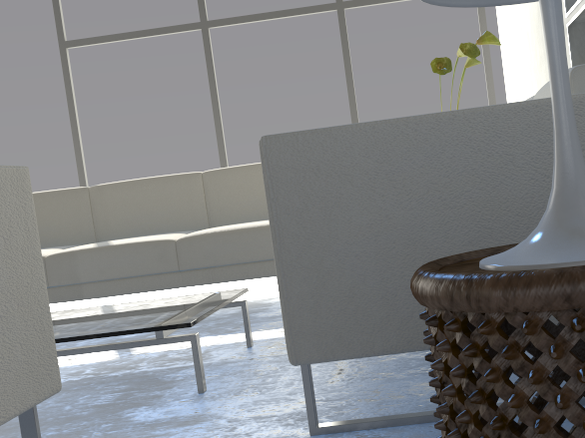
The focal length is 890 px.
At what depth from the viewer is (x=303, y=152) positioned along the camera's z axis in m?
1.66

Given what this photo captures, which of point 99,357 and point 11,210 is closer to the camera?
point 11,210

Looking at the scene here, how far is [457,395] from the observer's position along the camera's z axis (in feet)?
3.52

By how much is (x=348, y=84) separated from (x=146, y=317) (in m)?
3.95

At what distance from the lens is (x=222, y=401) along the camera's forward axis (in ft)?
7.10

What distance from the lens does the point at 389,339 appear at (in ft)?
5.41

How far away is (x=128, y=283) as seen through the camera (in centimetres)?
382

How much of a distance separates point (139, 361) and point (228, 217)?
58.5 inches

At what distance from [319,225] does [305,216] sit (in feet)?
0.11

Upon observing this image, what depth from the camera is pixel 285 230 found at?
5.48 ft

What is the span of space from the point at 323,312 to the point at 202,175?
109 inches

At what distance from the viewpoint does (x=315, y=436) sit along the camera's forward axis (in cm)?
172

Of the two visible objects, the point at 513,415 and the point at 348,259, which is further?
the point at 348,259

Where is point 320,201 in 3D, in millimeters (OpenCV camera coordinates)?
(54, -33, 1656)

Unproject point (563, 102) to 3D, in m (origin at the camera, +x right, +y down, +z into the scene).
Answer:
(0.35, -0.15, 1.12)

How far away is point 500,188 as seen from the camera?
161 cm

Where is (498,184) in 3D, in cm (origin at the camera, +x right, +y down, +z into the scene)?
(38, -6, 161)

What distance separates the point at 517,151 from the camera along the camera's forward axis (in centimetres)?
160

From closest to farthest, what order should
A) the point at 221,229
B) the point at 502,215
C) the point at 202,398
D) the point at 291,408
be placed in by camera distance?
the point at 502,215 < the point at 291,408 < the point at 202,398 < the point at 221,229

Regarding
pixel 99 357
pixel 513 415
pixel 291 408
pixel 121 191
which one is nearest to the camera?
pixel 513 415

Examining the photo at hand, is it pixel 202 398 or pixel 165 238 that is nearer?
pixel 202 398

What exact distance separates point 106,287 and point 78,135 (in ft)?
9.45

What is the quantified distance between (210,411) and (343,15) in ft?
14.8
